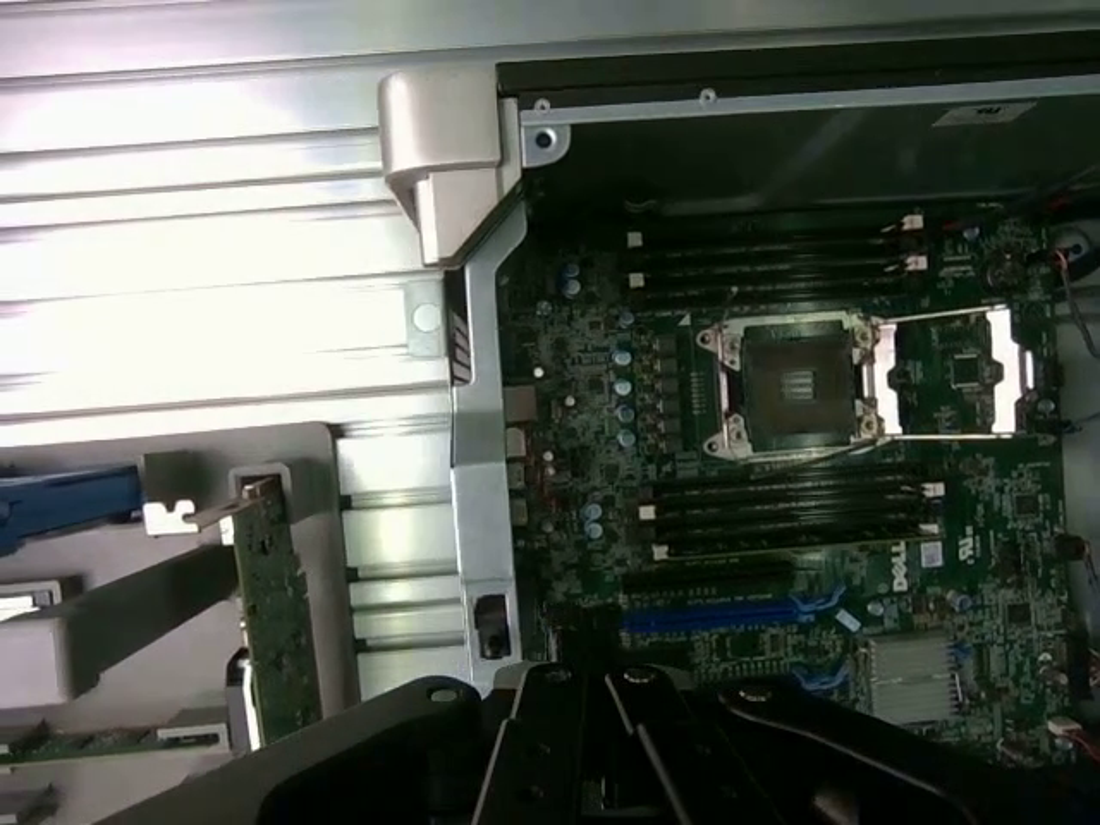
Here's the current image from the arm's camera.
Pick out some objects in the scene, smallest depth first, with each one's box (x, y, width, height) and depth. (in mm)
blue plastic part: [0, 466, 143, 91], 252 mm
green circuit board: [234, 476, 87, 268], 311 mm
green circuit board: [0, 725, 218, 43], 349 mm
blue plastic part: [792, 663, 57, 30], 352 mm
blue plastic part: [622, 586, 224, 48], 353 mm
green computer motherboard: [498, 210, 590, 555], 354 mm

